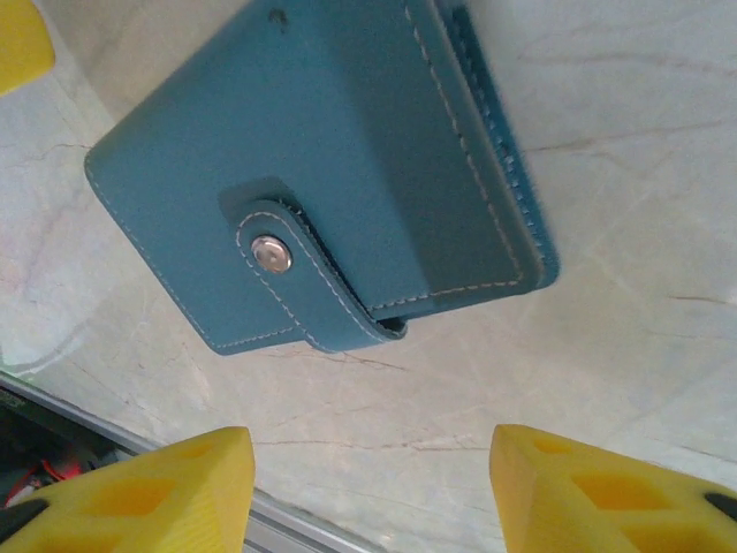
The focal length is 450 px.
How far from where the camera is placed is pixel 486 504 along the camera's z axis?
0.467 ft

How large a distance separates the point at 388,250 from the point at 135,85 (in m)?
0.095

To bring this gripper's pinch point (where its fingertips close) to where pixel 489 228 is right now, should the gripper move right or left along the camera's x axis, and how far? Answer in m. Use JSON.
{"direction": "right", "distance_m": 0.021}

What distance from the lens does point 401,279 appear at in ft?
0.312

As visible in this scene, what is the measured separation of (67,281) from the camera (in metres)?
0.200

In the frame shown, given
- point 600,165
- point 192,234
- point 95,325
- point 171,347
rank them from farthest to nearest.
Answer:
point 95,325 → point 171,347 → point 192,234 → point 600,165

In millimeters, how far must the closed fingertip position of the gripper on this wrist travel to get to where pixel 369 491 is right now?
87

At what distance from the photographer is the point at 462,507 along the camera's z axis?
148 millimetres

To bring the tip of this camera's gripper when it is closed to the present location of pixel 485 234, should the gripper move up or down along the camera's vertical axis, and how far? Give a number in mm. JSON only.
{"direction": "up", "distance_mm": 43}

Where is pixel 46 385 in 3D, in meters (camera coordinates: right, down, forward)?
(-0.189, 0.064, 0.268)

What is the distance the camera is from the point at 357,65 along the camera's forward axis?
76 millimetres

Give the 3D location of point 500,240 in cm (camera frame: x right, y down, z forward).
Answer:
(2.5, -0.7, 8.1)

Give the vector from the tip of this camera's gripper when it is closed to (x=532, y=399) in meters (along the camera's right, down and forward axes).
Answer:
(0.043, -0.004, 0.024)

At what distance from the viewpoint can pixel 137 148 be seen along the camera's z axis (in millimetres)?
107

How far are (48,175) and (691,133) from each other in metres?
0.200

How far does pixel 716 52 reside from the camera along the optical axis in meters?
0.072

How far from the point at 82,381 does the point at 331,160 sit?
226 millimetres

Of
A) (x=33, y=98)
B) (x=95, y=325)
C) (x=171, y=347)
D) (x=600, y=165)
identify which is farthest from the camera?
(x=95, y=325)

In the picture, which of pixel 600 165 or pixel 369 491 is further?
pixel 369 491

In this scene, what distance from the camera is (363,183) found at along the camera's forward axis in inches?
3.43

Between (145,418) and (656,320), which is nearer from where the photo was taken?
(656,320)

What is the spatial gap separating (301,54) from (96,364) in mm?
207

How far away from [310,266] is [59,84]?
0.376 ft

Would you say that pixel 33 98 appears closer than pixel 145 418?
Yes

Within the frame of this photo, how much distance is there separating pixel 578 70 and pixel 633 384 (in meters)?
0.069

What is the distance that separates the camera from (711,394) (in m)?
0.096

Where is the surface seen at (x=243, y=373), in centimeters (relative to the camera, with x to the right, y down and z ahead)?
(-4.5, 3.6, 17.1)
